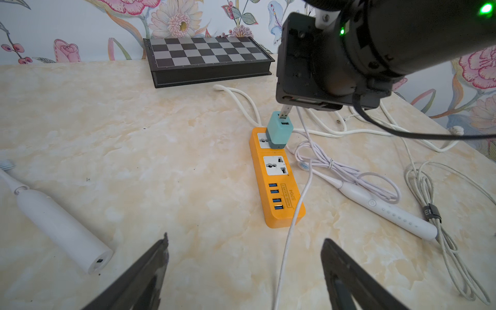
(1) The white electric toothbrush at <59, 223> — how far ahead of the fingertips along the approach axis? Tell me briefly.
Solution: 7.4 cm more.
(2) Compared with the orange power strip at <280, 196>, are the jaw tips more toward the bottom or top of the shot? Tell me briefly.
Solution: The jaw tips are closer to the bottom edge than the orange power strip at <280, 196>.
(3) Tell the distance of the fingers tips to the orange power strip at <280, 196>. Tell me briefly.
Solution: 15.1 cm.
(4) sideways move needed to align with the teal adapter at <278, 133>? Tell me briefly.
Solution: Just about 5.0 cm right.
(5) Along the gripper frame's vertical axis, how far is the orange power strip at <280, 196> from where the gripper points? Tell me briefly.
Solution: Move 7.1 cm down.
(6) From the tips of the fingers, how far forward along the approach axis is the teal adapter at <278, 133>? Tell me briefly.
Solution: About 18.6 cm along the axis.
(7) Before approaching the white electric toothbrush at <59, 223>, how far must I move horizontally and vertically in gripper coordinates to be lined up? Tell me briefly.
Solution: It's 20.3 cm left and 6.3 cm down.
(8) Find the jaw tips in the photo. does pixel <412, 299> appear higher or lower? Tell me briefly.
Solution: In the photo, pixel <412, 299> appears lower than the jaw tips.
